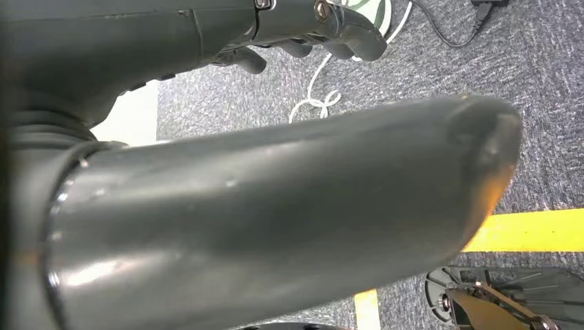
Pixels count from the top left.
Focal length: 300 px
depth from camera for the spot at column 485, row 23
(in mm) A rough figure will do.
=> 481 mm
Work out how far the spot at column 487, row 277 is from the camera's viewpoint. (in mm) A rough figure will do.
=> 411 mm
What distance separates the spot at column 574, row 107 from the camera? (in mm) A rough figure will do.
=> 391 mm
Give me the range from the camera to the spot at column 512, row 236. (in mm) A rough figure will do.
=> 410 mm
I'd like the distance from the camera to the spot at column 160, row 114. (in mm) A rough figure will do.
=> 1268 mm
Along the viewing direction, how far away is the spot at column 467, row 40? (in mm) A rough figure will do.
=> 495 mm
Please give distance of the spot at column 160, row 114 from the spot at column 487, row 277. (in mm) A rough figure will do.
=> 1256 mm
The spot at column 582, row 166 — depth? (in mm) A rough figure will do.
=> 376 mm
